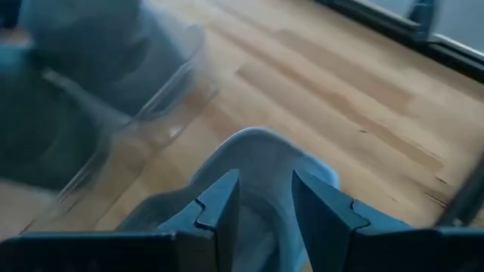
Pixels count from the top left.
Along the line the hand is pointing, how far ahead of the fingertips does the hat at pixel (260, 151) lie?
193 mm
